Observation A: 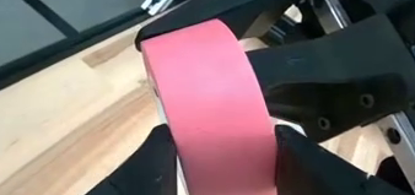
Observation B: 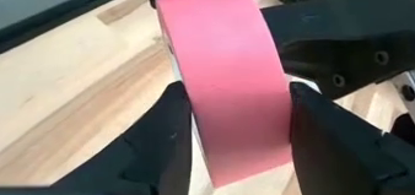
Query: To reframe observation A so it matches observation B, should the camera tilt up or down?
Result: down
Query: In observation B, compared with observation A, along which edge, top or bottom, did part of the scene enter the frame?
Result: bottom
